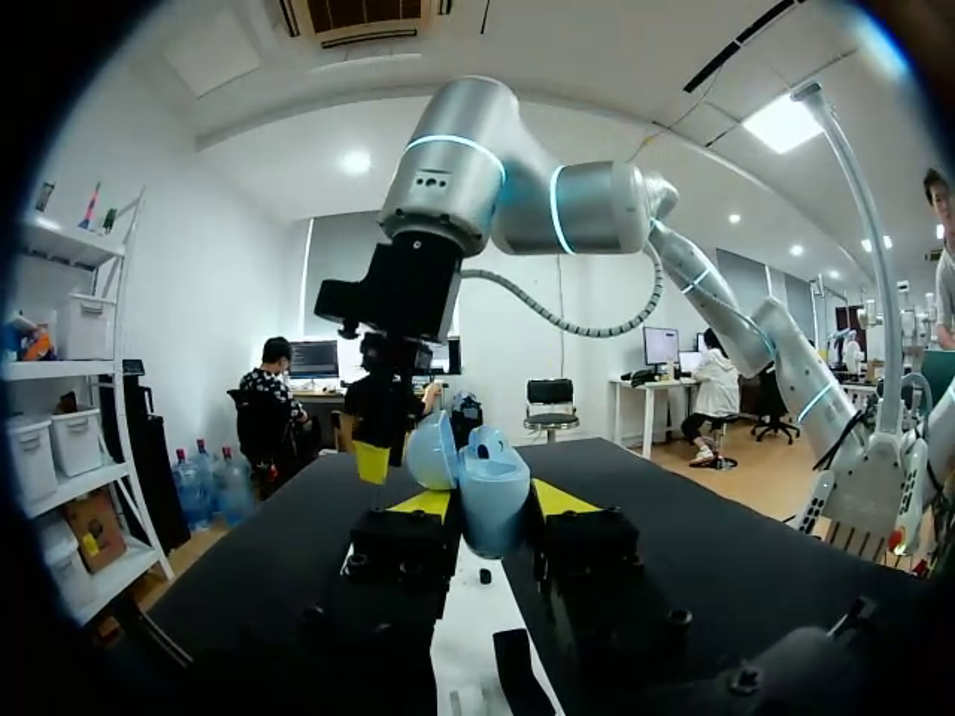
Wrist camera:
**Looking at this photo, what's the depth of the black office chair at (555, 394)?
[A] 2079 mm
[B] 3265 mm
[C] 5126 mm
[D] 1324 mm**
[A] 2079 mm

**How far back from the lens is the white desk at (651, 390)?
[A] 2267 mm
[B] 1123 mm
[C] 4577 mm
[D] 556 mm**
[A] 2267 mm

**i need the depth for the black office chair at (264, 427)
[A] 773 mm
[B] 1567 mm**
[B] 1567 mm

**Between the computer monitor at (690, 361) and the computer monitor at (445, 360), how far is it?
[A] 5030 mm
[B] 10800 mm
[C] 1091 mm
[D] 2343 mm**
[D] 2343 mm

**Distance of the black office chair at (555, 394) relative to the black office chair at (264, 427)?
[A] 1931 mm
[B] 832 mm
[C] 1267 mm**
[A] 1931 mm

